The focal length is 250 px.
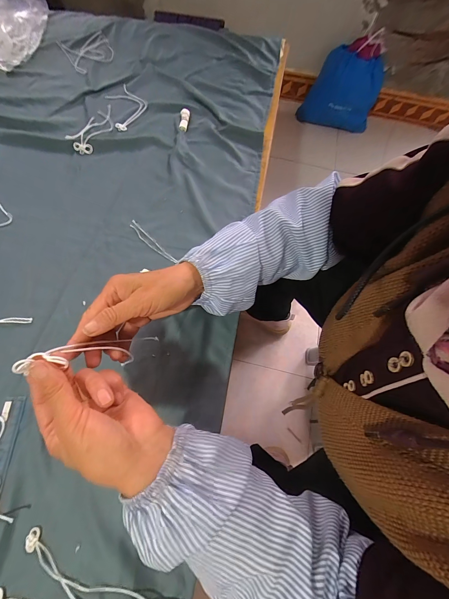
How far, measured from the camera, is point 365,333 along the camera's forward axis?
26.7cm

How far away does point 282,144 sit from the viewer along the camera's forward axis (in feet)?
4.255

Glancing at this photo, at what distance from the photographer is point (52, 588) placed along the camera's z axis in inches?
10.40

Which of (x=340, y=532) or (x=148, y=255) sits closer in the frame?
(x=340, y=532)

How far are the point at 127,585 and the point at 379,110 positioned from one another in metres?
1.983

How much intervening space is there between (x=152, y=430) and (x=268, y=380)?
0.672m

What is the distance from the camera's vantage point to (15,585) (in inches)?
10.57

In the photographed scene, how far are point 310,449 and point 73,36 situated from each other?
4.380ft

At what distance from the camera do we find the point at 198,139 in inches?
21.67

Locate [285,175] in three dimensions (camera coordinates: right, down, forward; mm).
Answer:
(314, -639, 1299)

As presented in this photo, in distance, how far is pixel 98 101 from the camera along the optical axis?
59.6 centimetres

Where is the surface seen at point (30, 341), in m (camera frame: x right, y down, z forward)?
(-0.288, 0.062, 0.374)

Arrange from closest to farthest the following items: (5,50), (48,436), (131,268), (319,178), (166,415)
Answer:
(48,436) → (166,415) → (131,268) → (5,50) → (319,178)

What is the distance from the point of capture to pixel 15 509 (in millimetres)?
295

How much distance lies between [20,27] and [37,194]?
592 millimetres

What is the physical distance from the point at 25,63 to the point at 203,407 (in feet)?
2.985

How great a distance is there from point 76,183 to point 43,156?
0.106m

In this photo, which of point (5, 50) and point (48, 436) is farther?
point (5, 50)

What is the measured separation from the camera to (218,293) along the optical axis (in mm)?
304

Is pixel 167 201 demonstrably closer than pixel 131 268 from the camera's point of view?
No

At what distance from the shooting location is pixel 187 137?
55.3 centimetres

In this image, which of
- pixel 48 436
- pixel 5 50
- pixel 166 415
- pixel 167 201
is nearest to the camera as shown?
pixel 48 436

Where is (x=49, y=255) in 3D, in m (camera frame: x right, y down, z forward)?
(-0.295, -0.074, 0.426)
